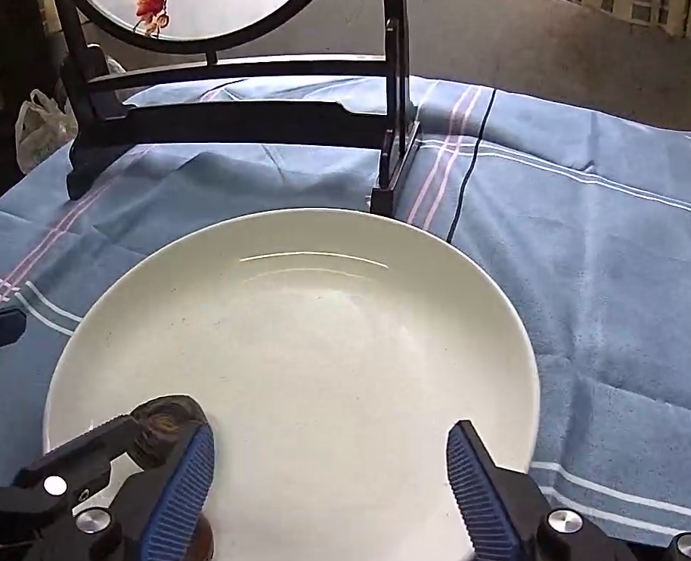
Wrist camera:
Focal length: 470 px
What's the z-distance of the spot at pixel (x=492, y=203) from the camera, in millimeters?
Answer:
365
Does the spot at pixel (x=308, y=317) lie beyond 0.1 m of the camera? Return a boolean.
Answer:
true
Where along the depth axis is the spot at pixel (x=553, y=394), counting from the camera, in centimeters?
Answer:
22.7
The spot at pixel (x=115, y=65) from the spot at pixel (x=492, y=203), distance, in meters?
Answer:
1.042
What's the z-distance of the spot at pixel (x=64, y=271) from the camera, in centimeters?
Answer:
32.9
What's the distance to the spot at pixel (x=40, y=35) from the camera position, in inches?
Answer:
45.5
